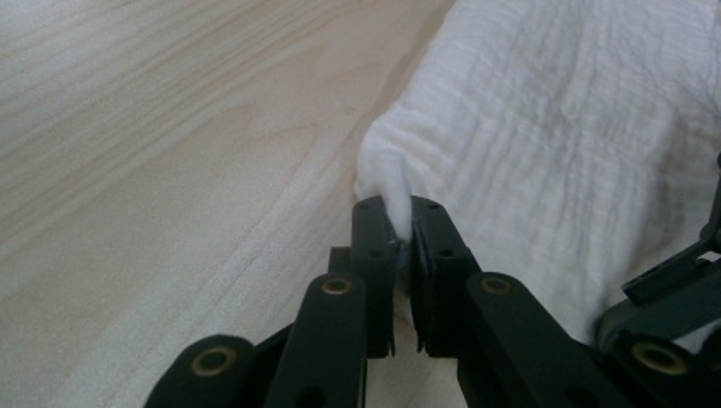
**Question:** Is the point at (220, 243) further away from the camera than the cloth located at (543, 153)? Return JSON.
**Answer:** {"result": false}

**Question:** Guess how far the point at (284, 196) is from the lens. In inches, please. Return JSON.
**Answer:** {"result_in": 4.6}

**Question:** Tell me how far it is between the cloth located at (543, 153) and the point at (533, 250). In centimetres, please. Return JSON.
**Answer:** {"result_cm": 5.1}

